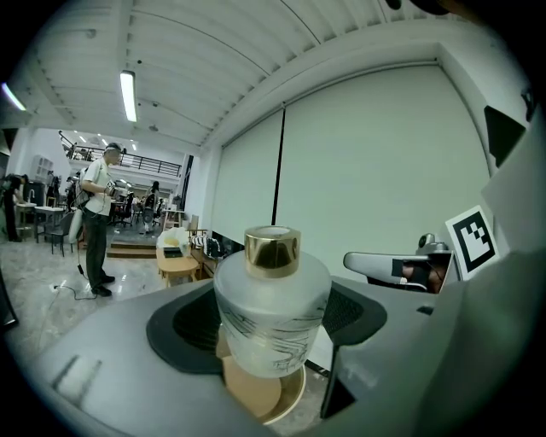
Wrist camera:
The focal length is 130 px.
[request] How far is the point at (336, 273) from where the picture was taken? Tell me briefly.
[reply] I'd estimate 33.8 inches.
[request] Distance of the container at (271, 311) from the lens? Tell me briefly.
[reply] Maybe 2.6 inches.
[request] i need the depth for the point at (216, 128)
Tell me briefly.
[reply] 89.1 inches, roughly.
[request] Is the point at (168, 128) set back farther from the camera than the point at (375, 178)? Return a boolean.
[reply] true
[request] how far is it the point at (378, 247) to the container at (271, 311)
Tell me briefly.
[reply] roughly 36.6 inches
